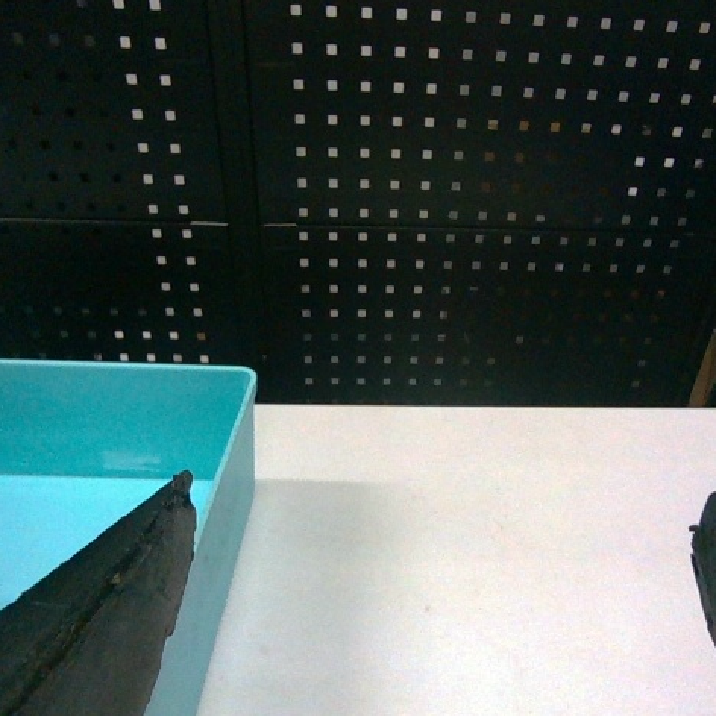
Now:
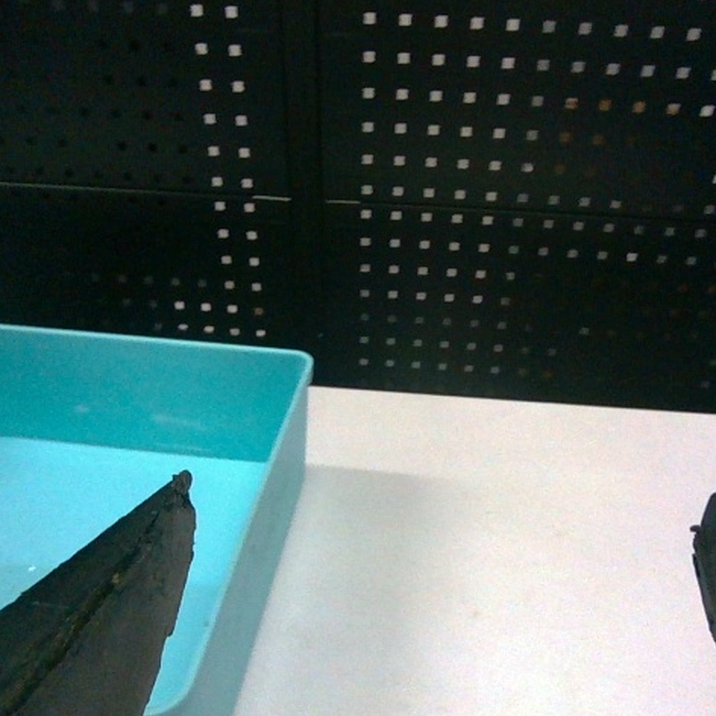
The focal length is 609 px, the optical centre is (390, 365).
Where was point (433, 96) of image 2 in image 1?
[362, 120]
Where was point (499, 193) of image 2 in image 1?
[431, 211]
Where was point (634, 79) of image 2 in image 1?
[549, 102]
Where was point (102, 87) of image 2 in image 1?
[30, 118]
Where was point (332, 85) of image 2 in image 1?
[264, 112]
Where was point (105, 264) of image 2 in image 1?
[39, 296]
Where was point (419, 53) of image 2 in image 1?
[347, 81]
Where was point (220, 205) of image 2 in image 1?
[157, 232]
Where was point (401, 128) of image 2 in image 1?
[333, 152]
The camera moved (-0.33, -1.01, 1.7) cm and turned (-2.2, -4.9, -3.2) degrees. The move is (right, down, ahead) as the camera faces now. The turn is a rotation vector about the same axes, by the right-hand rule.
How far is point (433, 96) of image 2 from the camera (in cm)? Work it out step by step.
Same point in image 1: (362, 120)
Lens distortion: small
With the camera's turn undone = (362, 120) rotated by (2.2, 4.9, 3.2) degrees = (429, 92)
Disparity in x = 429 - 433 = -4 px, too small to triangulate
Depth ≈ 66.2 cm
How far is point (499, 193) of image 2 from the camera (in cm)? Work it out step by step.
Same point in image 1: (431, 211)
Lens distortion: small
With the camera's turn undone = (431, 211) rotated by (2.2, 4.9, 3.2) degrees = (494, 188)
Disparity in x = 494 - 499 = -5 px, too small to triangulate
Depth ≈ 71.8 cm
